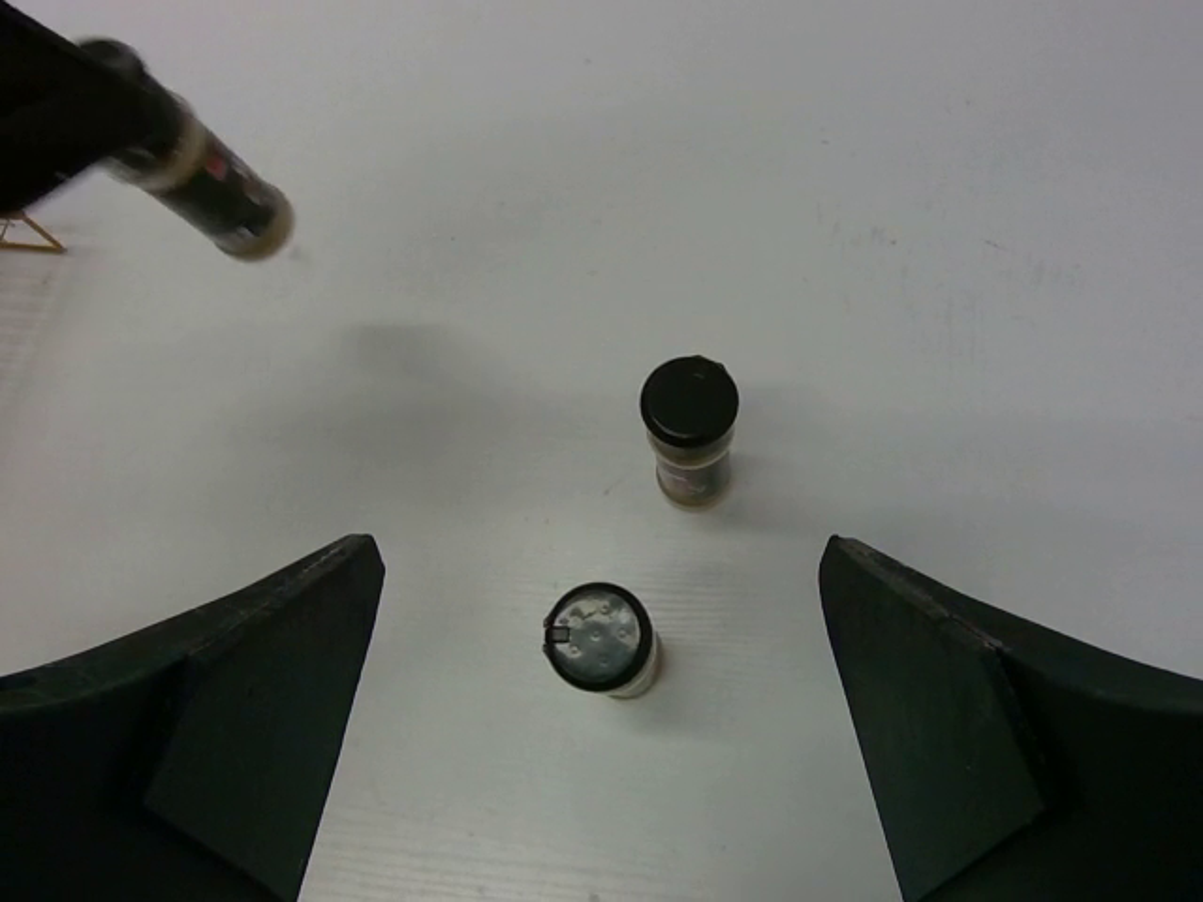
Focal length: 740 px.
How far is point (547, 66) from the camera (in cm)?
52.2
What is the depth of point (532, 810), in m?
0.352
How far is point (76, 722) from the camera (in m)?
0.067
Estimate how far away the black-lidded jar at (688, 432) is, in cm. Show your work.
Physical span: about 3.4 cm
Endpoints: (647, 432), (732, 432)
Span in the image = 732 - 647 = 85 px
Distance from the camera = focal length * physical span / span in the image = 740 * 3.4 / 85 = 29.6 cm
